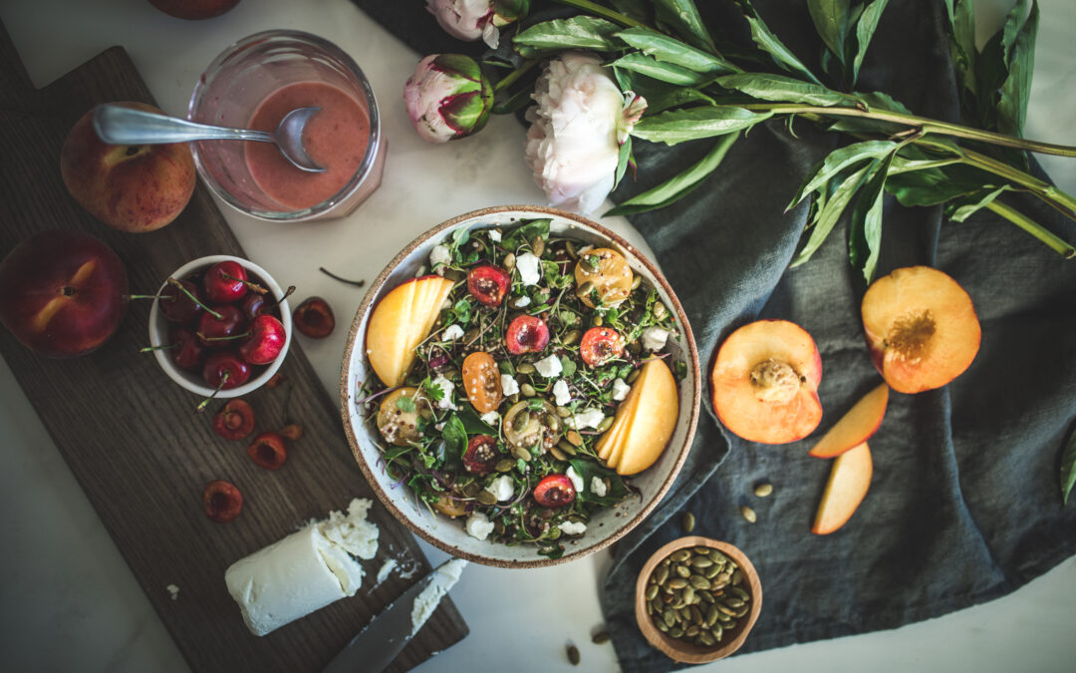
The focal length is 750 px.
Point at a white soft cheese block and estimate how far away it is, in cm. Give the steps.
Location: (304, 569)
Edge pixels: (240, 609), (375, 524)
Span in the image = √((375 - 240)² + (609 - 524)²) = 160 px
Physical span ≈ 9.5 cm
Distance from the camera = focal length × physical span / span in the image = 750 × 9.5 / 160 = 44.5 cm
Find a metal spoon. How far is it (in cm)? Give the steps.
Location: (186, 132)
Edge pixels: (94, 123), (300, 140)
Span in the image = √((300 - 94)² + (140 - 123)²) = 207 px
Physical span ≈ 10.1 cm
Distance from the camera = focal length × physical span / span in the image = 750 × 10.1 / 207 = 36.6 cm
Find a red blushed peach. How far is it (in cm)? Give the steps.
Location: (127, 177)
Edge pixels: (61, 154), (189, 199)
Span in the image = √((189 - 61)² + (199 - 154)²) = 136 px
Physical span ≈ 7.8 cm
Distance from the camera = focal length × physical span / span in the image = 750 × 7.8 / 136 = 43.0 cm
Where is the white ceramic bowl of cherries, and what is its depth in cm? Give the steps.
Location: (219, 326)
Edge pixels: (149, 338), (291, 314)
Span in the image = √((291 - 149)² + (338 - 314)²) = 144 px
Physical span ≈ 8.1 cm
Distance from the camera = focal length × physical span / span in the image = 750 × 8.1 / 144 = 42.2 cm
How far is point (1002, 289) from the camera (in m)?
0.487
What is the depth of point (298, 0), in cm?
49.3
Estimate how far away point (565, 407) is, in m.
0.446
